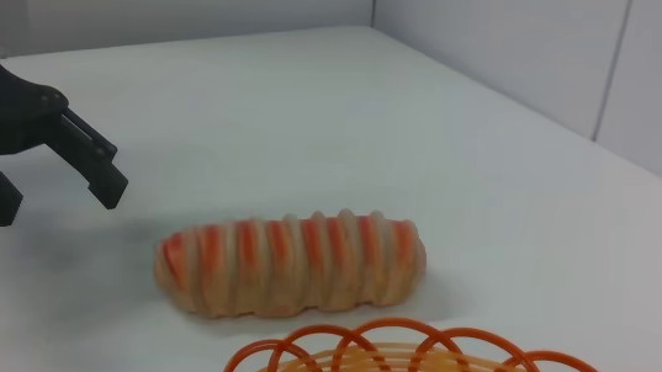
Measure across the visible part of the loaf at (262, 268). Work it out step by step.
Real size: about 14.9 cm
Opposite edges: (156, 279), (426, 252)
Size in the image = sqrt((426 - 156)^2 + (279 - 252)^2) = 271 px
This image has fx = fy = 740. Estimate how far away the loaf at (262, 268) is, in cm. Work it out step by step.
Depth = focal length * real size / size in the image = 740 * 14.9 / 271 = 40.7 cm
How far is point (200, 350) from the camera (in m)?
0.389
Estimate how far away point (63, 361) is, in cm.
38.1
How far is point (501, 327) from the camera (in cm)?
40.7
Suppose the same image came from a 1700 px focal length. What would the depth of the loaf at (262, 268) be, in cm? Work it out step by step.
Depth = focal length * real size / size in the image = 1700 * 14.9 / 271 = 93.5 cm
